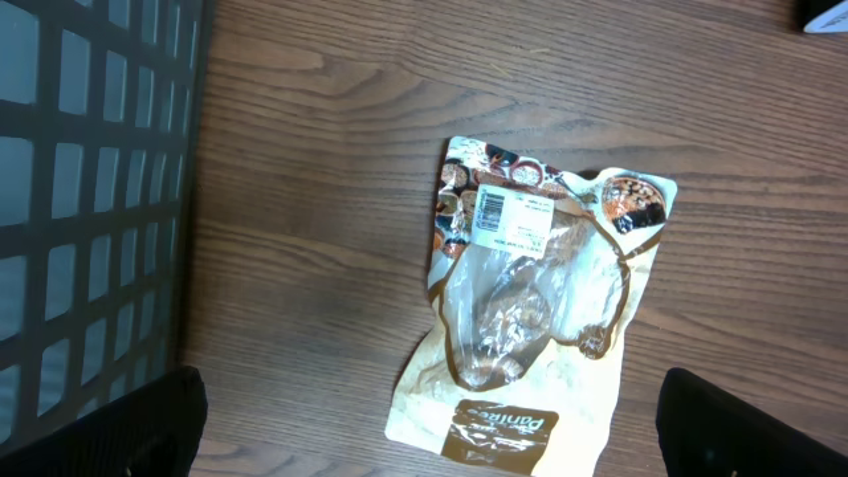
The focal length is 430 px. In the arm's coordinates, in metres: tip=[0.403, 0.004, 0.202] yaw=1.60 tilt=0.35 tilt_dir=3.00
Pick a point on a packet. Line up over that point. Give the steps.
Packet: at (546, 240)
Where the gripper would land: (406, 255)
Gap right in the picture ≈ 0.090 m
Gap up in the picture ≈ 0.013 m
Picture right, in the arm's axes = (cos(yaw), sin(yaw)) = (cos(1.60), sin(1.60)) = (-0.029, 1.000)
Picture up, in the arm's axes = (-sin(yaw), cos(yaw)) = (-1.000, -0.029)
Move = gap right × picture right + gap up × picture up = 0.090 × (-0.029, 1.000) + 0.013 × (-1.000, -0.029) = (-0.016, 0.090) m
Target = tip + move = (0.403, 0.004) + (-0.016, 0.090) = (0.387, 0.094) m
Distance to move = √((-0.016)² + 0.090²) = 0.091 m
Lined up to begin with (within 0.02 m)? 0.091 ≥ 0.02, so no
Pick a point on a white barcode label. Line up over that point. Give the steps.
White barcode label: at (513, 213)
Where the gripper would land: (406, 255)
Gap right in the picture ≈ 0.068 m
Gap up in the picture ≈ 0.031 m
Picture right, in the arm's axes = (cos(yaw), sin(yaw)) = (cos(1.60), sin(1.60)) = (-0.029, 1.000)
Picture up, in the arm's axes = (-sin(yaw), cos(yaw)) = (-1.000, -0.029)
Move = gap right × picture right + gap up × picture up = 0.068 × (-0.029, 1.000) + 0.031 × (-1.000, -0.029) = (-0.033, 0.067) m
Target = tip + move = (0.403, 0.004) + (-0.033, 0.067) = (0.370, 0.071) m
Distance to move = √((-0.033)² + 0.067²) = 0.075 m
Lined up to begin with (within 0.02 m)? 0.075 ≥ 0.02, so no
